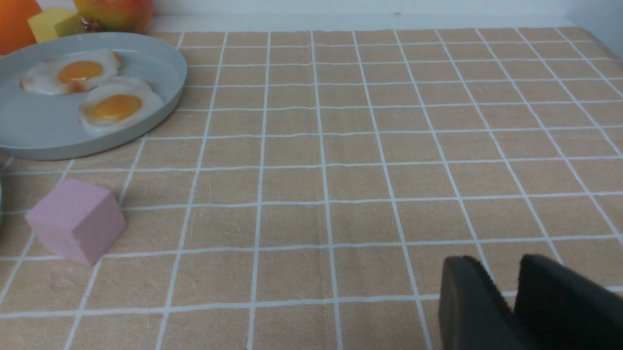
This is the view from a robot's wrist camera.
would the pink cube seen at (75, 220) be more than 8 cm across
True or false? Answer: False.
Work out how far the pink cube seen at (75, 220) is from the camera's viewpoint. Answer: Around 25 cm.
